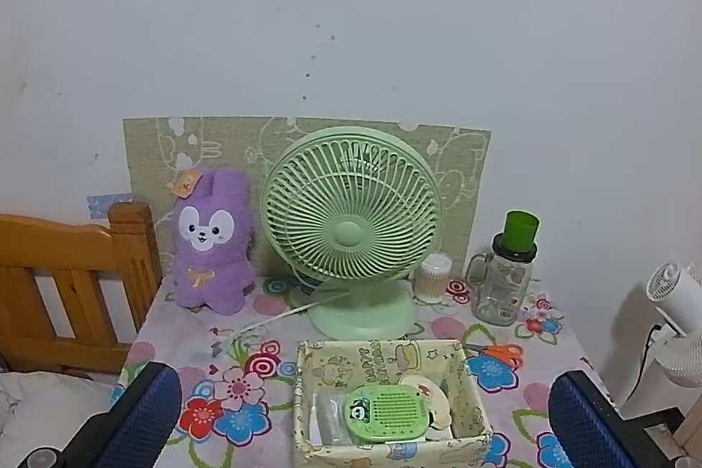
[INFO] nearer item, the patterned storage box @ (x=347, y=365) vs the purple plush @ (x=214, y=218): the patterned storage box
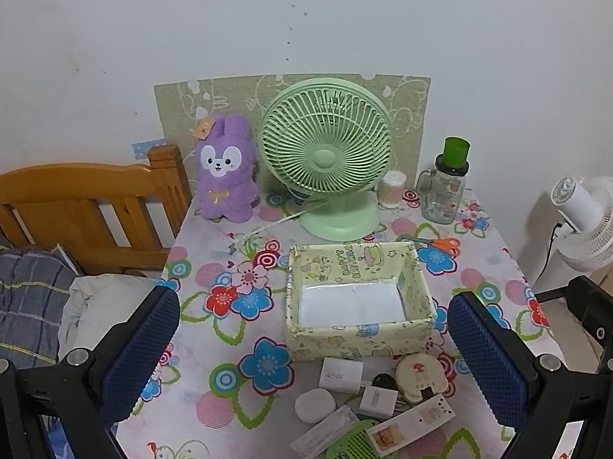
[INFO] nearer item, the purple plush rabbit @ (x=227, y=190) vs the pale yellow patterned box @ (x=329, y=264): the pale yellow patterned box
